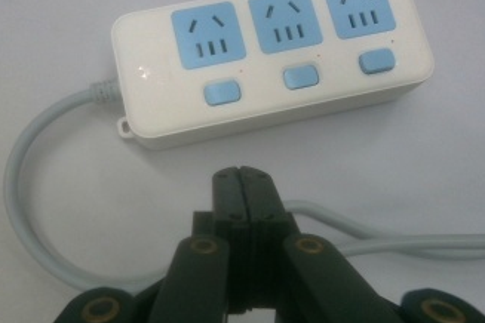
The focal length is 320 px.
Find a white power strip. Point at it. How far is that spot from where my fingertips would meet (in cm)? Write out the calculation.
Where the fingertips would meet: at (235, 190), depth ≈ 11.2 cm
White power strip: at (270, 62), depth ≈ 16.7 cm
Forward = object depth − fingertip depth = 16.7 − 11.2 = 5.5 cm
Right of the fingertips ≈ 2.3 cm
Down from the fingertips ≈ -6.3 cm
Distance = √(forward² + right² + down²) = √(5.5² + 2.3² + (-6.3)²) = 8.7 cm
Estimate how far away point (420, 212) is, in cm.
18.9
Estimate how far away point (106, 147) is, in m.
0.187
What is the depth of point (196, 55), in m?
0.166
